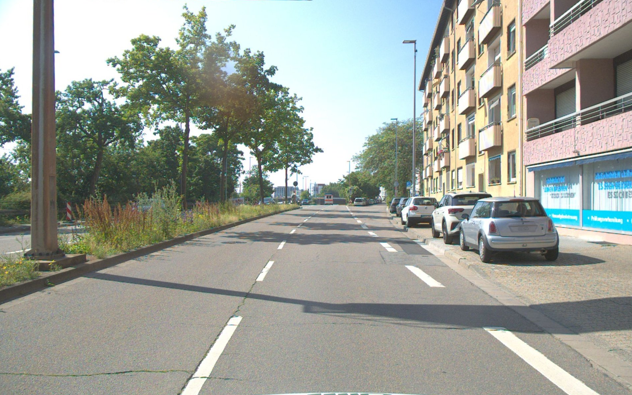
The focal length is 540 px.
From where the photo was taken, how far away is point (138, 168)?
2175 inches

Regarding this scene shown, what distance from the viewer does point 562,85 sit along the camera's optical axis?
2126cm

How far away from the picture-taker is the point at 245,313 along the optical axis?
7.05 m

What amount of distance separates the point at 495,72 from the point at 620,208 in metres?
12.0

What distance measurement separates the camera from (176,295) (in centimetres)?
822

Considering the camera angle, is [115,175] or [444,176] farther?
[115,175]

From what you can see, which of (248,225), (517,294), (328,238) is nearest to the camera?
(517,294)

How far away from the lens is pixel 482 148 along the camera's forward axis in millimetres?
28120

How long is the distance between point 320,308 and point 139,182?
2210 inches

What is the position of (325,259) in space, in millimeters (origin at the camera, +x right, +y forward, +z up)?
(250, 13259, -1460)

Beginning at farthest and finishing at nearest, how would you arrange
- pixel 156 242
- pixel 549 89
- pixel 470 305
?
1. pixel 549 89
2. pixel 156 242
3. pixel 470 305

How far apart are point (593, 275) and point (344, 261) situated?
5.34 metres

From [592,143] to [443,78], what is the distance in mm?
25765

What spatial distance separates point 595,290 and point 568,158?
10.5 metres

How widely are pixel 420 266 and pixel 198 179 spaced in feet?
224

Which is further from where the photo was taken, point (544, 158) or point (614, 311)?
point (544, 158)

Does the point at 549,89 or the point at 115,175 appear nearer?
the point at 549,89

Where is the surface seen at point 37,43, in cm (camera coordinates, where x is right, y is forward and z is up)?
(-528, 1017, 279)

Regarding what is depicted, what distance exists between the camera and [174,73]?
23.0 metres

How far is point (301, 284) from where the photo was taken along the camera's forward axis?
9537mm

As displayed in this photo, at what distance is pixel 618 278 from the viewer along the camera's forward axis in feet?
30.8

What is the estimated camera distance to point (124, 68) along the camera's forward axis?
22.0 m

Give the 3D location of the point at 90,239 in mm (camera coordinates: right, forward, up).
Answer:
(-5743, 13723, -1023)
